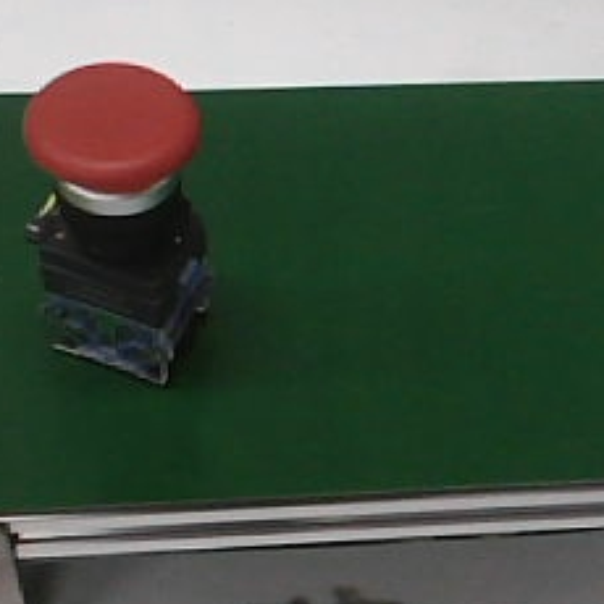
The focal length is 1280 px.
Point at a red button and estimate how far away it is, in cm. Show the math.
Location: (111, 127)
Edges: (24, 128), (200, 128)
Span in pixels = 200 − 24 = 176 px
True span ≈ 3.8 cm
Distance from the camera = focal length × true span ÷ span in pixels = 1280 × 3.8 ÷ 176 = 27.6 cm
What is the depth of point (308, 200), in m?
0.374
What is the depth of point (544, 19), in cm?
53.8
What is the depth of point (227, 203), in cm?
37.2
